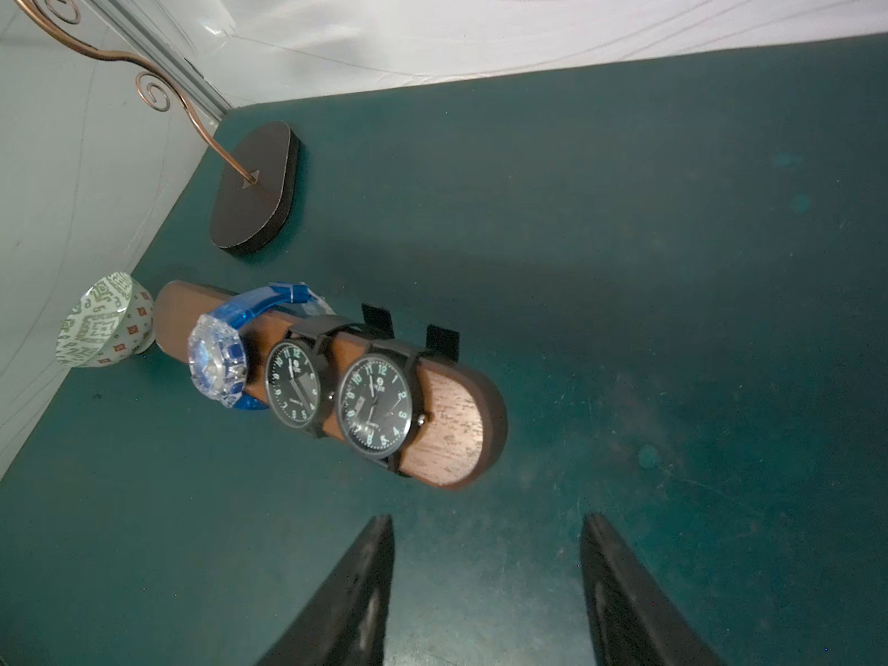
What translation, in inches, carries the fingertip point onto the chunky black watch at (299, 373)? Express it along the camera axes: x right, y down, z forward.
Answer: (-3.3, -1.2, 3.0)
